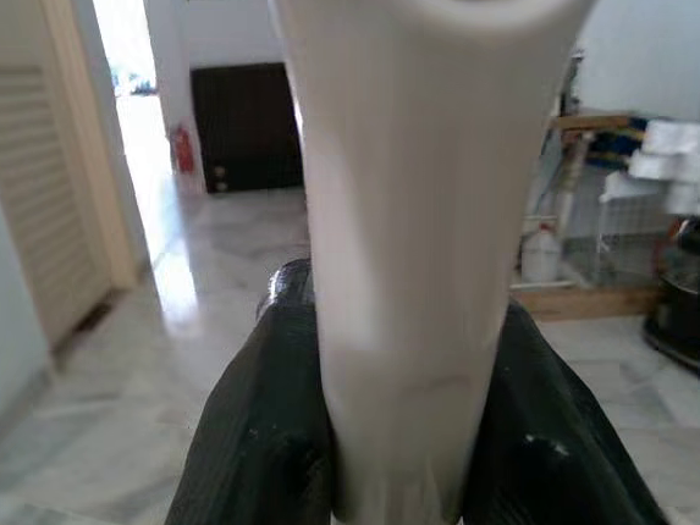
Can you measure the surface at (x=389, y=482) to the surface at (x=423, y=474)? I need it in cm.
0.5 centimeters
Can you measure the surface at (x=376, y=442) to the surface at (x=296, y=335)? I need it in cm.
1.7 centimeters
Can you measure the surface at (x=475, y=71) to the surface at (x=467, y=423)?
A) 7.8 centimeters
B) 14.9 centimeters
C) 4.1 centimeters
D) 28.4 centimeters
C
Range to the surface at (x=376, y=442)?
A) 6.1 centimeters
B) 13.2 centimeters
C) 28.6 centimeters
A
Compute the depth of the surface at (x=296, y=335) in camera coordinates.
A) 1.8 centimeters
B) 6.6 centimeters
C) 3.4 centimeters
B
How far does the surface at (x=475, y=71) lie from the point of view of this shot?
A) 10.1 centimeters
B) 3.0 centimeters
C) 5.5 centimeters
C
